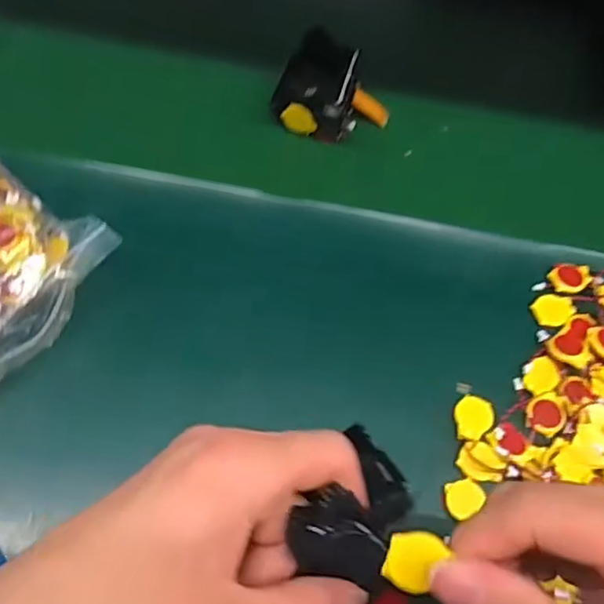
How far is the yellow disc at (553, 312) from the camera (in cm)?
34.2
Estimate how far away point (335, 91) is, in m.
0.390
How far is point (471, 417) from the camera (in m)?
0.306
